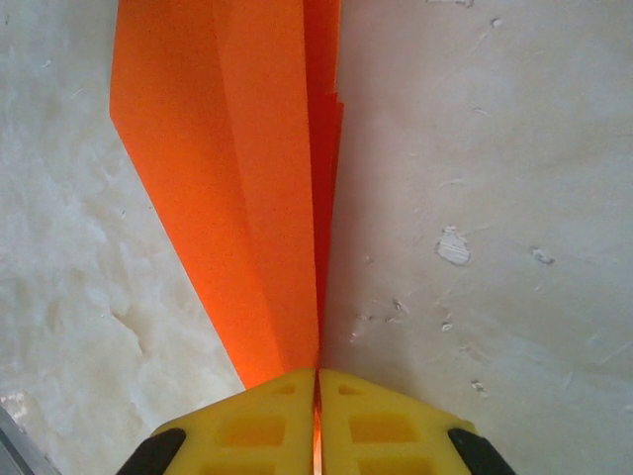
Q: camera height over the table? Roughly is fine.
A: 8 cm
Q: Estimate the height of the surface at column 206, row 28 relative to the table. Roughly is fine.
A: 0 cm
